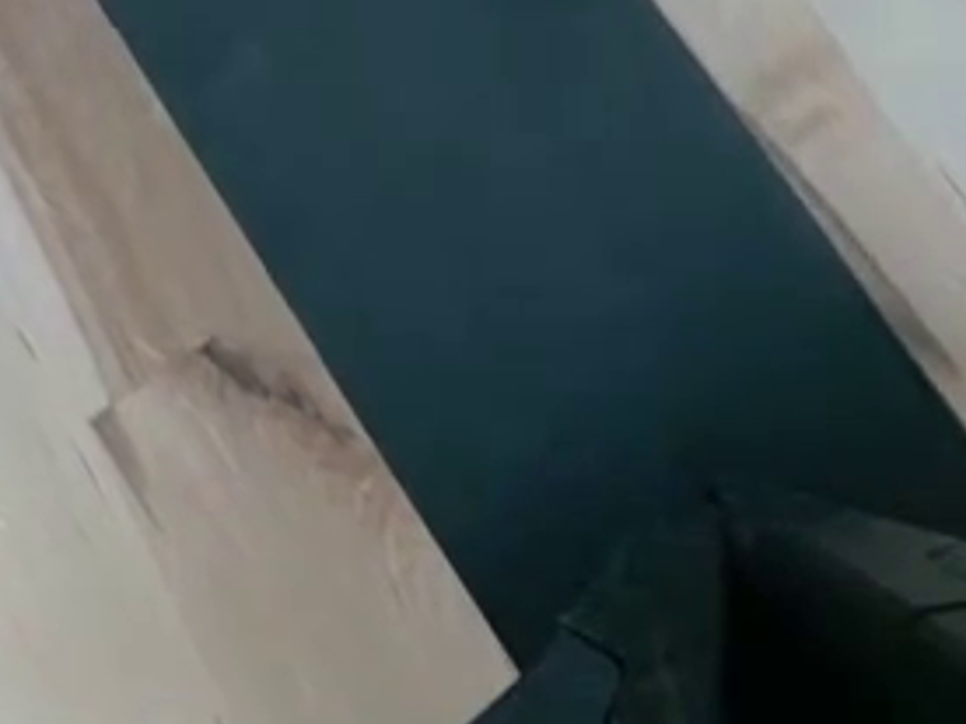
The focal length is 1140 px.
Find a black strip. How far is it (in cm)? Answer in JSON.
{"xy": [582, 306], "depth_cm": 16.4}
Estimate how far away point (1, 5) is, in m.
0.19
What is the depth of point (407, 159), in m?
0.17
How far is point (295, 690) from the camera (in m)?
0.17
